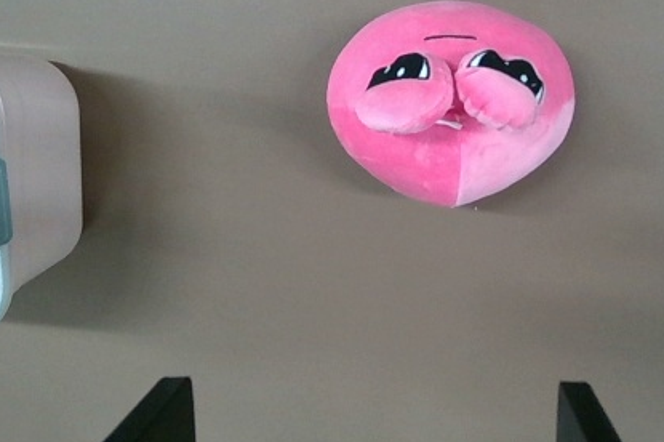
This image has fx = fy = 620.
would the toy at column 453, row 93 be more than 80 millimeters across Yes.
